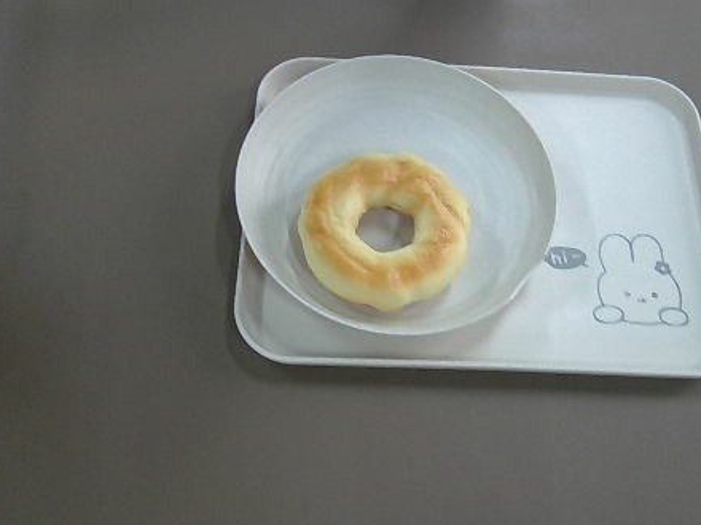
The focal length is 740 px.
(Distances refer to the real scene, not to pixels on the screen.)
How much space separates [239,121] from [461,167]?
15.4 cm

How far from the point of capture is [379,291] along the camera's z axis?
1.394 feet

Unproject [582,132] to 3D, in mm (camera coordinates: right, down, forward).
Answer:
(163, -91, 514)

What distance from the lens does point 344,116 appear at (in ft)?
1.664

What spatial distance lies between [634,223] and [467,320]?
0.478ft

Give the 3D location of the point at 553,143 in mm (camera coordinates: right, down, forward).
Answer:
(141, -83, 509)

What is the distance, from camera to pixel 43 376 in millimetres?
428

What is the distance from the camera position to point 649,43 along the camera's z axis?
1.820 feet

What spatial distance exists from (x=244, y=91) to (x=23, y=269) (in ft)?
0.612

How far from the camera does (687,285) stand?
46.2cm

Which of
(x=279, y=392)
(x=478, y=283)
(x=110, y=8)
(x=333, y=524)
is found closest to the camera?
(x=333, y=524)

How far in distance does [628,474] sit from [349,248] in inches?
8.03

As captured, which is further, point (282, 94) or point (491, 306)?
point (282, 94)

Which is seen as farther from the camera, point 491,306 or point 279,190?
point 279,190

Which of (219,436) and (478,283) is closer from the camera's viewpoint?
(219,436)

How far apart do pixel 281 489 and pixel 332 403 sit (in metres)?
0.055

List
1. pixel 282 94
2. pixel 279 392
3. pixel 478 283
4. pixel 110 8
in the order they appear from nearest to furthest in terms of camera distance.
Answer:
pixel 279 392 < pixel 478 283 < pixel 282 94 < pixel 110 8

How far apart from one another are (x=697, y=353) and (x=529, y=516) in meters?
0.147

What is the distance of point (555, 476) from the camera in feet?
1.339

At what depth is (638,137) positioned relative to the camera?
513 millimetres

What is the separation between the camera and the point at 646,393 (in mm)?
431

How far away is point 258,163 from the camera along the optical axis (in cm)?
47.7

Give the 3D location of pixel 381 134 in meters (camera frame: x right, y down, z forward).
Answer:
(0.021, -0.087, 0.505)
